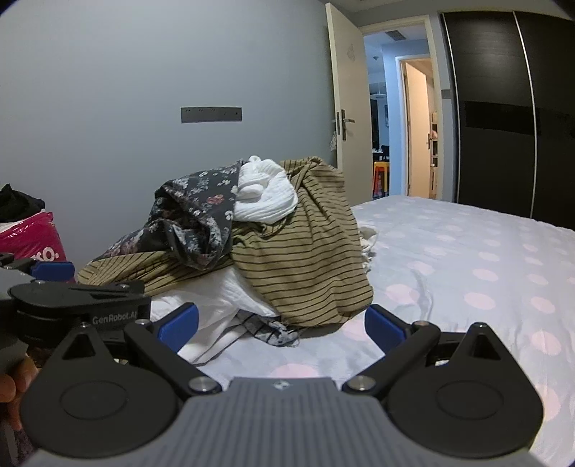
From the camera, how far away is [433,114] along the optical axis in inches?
112.79

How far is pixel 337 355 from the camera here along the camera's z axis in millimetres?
349

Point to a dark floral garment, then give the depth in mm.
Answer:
[194, 216], 376 mm

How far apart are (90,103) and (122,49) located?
1.296 ft

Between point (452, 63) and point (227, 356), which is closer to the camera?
point (227, 356)

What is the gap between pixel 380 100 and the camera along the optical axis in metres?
3.396

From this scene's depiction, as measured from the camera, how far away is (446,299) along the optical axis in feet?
1.439

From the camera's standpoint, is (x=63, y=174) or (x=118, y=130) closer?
(x=63, y=174)

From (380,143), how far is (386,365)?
407.8 cm

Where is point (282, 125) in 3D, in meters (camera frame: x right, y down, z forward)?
(-0.002, -0.916, 2.030)

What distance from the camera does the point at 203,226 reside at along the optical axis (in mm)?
360

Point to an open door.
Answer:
(345, 108)

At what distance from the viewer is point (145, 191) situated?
143.9 cm

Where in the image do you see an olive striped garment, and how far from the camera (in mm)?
(306,252), 458 mm

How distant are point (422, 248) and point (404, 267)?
151 millimetres

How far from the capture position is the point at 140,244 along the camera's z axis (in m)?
0.355

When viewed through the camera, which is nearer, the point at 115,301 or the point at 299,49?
the point at 115,301

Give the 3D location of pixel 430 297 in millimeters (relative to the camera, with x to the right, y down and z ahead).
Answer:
(285, 114, 454)

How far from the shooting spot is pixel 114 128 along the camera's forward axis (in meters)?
1.218

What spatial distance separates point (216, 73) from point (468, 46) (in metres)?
2.128

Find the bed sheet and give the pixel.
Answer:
(467, 269)

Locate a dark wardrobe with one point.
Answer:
(503,108)
